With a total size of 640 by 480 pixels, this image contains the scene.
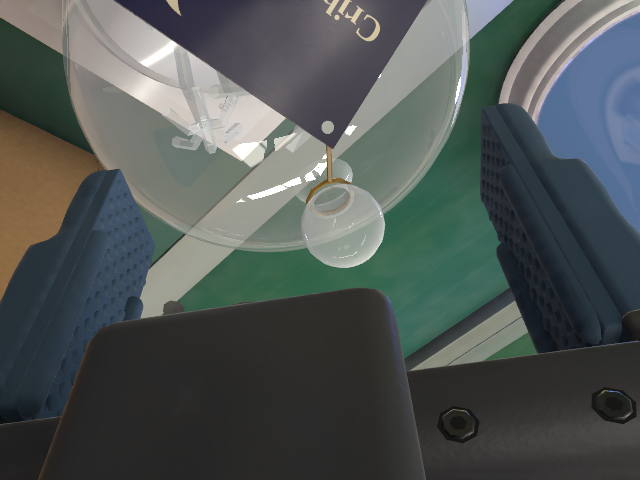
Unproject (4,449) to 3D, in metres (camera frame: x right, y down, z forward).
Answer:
(-0.042, 0.028, 0.075)

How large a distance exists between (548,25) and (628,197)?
13.3 cm

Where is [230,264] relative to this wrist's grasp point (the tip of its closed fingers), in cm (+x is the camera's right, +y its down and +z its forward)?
(-7.3, 3.7, 33.5)

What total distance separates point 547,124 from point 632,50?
0.070 meters

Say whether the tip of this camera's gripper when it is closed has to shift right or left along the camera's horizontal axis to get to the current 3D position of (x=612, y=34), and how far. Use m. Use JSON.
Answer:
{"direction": "right", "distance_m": 0.193}

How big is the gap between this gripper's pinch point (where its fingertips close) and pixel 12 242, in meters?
0.183

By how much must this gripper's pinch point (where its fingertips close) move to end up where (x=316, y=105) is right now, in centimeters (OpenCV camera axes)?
(0.3, -1.8, -1.5)

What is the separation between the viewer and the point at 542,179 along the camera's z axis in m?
0.116

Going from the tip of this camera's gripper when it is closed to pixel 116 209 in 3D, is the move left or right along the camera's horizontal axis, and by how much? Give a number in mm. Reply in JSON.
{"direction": "left", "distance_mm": 48}

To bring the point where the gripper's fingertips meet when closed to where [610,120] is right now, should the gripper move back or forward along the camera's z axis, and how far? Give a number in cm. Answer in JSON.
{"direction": "forward", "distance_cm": 19.7}

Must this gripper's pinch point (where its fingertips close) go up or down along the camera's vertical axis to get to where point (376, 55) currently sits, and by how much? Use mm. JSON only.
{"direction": "up", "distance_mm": 30}

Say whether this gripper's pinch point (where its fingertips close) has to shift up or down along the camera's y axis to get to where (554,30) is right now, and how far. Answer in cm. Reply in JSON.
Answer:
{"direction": "up", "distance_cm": 12.7}

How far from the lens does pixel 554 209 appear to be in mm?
109

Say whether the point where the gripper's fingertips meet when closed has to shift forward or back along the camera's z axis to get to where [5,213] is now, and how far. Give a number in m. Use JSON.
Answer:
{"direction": "forward", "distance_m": 0.122}

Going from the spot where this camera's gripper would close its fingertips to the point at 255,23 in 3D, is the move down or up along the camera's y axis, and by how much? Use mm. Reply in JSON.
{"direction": "up", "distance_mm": 36}

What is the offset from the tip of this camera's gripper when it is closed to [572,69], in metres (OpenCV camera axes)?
(0.173, -0.098, 0.225)

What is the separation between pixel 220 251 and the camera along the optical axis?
0.468 m

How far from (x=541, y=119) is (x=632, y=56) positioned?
0.072 m

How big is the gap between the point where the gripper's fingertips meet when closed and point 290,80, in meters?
0.029

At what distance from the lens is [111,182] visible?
14.7cm
